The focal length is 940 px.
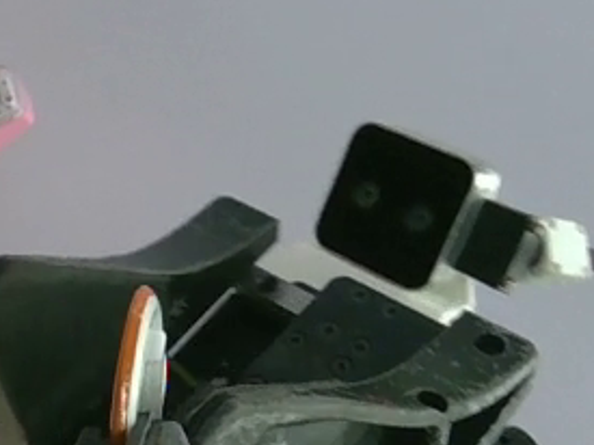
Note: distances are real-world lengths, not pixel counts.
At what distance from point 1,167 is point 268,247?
67.2 centimetres

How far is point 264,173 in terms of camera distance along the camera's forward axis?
87.6 cm

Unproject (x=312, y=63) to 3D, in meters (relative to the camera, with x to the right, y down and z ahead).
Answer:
(0.010, -0.143, 0.883)

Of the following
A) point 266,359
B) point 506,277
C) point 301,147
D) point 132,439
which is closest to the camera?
point 132,439

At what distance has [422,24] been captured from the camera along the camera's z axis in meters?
0.883

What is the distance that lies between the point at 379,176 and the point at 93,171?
2.053 feet

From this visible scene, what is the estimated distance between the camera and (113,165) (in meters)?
0.880

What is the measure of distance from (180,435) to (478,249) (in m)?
0.169

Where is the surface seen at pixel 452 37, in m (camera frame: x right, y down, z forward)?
(0.132, -0.161, 0.881)

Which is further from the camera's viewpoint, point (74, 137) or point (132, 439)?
point (74, 137)

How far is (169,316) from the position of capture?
0.783ft

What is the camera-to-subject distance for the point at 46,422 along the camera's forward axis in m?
0.204

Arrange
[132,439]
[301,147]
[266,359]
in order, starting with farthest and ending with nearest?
[301,147]
[266,359]
[132,439]

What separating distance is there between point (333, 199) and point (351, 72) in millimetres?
596

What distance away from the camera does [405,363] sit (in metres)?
0.227

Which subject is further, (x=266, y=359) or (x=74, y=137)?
(x=74, y=137)

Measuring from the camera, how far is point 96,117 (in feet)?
2.900

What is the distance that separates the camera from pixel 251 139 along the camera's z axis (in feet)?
2.881

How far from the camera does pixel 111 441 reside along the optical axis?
0.131 meters

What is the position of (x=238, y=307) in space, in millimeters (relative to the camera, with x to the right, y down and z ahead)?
(-17, 25, 271)

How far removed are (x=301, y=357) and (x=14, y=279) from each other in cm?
9.5

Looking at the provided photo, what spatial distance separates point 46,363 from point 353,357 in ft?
0.286

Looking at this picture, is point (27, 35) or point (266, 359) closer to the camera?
point (266, 359)
